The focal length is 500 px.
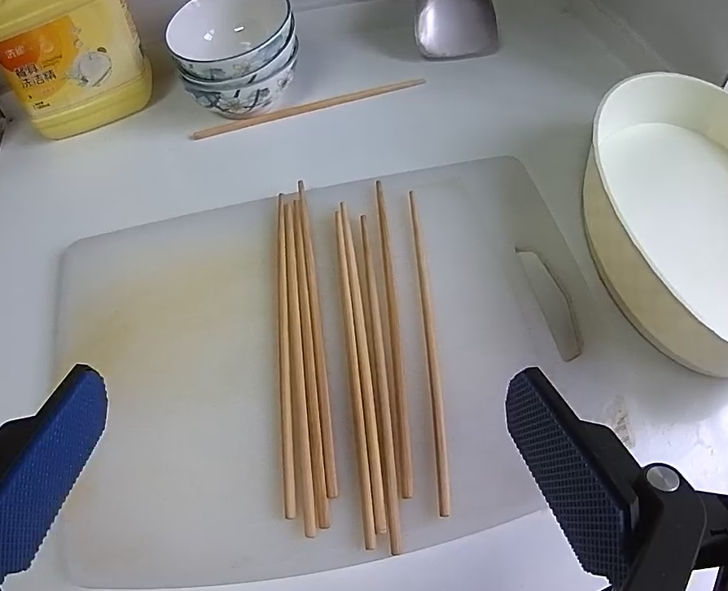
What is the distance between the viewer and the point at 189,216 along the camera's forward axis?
37.8 centimetres

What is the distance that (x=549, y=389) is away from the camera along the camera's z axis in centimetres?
10.5

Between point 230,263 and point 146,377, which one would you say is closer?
point 146,377

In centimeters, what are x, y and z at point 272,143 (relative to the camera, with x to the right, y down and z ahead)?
(-8.2, -13.7, 43.3)

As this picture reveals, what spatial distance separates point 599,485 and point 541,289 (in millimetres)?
300

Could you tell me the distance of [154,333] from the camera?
1.092 ft

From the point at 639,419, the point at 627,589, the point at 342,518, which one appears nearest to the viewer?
the point at 627,589

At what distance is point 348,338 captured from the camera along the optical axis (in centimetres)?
33.0

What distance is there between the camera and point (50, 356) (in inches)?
13.08

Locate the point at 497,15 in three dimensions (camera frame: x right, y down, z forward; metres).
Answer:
(0.178, -0.344, 0.544)

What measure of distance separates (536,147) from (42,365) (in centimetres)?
46.9

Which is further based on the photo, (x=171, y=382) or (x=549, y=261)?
(x=549, y=261)

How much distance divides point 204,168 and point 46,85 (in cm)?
18.1

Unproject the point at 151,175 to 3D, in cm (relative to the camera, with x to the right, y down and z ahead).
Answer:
(-19.3, -10.7, 41.6)

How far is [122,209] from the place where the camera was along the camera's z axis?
1.301ft

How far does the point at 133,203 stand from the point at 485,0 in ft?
1.335

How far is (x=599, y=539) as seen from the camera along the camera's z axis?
72 millimetres

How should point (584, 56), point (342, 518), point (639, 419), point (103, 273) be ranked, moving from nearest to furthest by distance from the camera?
point (342, 518) < point (639, 419) < point (103, 273) < point (584, 56)

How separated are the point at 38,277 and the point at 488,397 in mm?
370

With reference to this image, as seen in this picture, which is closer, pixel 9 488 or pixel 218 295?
pixel 9 488

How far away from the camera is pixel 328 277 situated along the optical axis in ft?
1.168

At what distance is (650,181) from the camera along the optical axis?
0.392 m

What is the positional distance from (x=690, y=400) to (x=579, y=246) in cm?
16.0
